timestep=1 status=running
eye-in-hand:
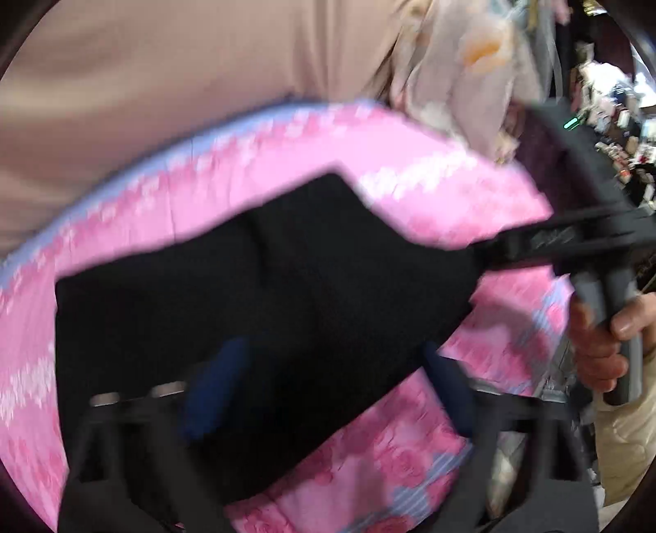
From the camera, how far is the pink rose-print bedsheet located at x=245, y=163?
363 mm
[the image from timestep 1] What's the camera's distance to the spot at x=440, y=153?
396 mm
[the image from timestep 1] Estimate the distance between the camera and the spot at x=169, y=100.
307 mm
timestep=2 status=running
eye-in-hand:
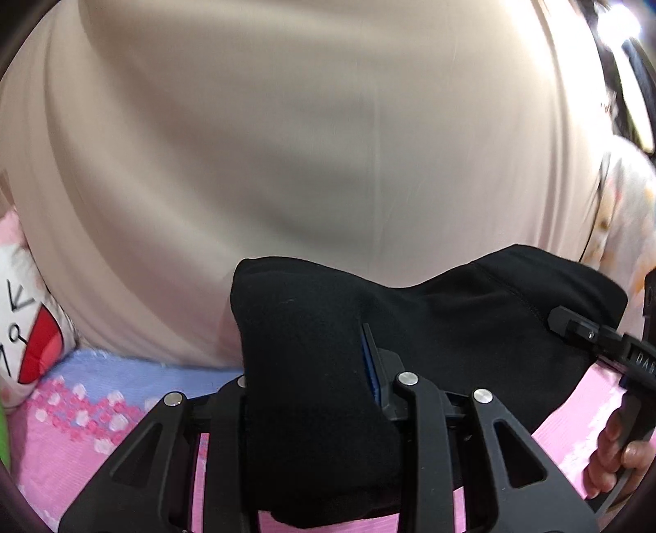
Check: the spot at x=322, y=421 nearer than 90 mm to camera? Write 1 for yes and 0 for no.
1
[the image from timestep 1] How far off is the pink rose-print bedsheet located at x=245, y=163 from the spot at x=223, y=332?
312 mm
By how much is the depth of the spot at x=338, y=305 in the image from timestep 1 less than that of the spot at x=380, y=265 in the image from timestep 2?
141 mm
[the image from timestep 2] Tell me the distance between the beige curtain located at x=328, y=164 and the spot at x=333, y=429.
215 mm
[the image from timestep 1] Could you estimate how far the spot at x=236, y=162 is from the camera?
367 mm
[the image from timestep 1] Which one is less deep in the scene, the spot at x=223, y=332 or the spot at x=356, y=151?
The spot at x=223, y=332
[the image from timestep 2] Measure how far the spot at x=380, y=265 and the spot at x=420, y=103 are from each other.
188 mm
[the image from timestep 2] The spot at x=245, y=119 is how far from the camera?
190 mm
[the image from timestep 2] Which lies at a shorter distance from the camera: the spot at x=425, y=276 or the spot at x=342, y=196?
The spot at x=342, y=196
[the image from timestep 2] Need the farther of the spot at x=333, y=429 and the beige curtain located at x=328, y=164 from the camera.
The beige curtain located at x=328, y=164
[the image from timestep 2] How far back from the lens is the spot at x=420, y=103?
211 mm
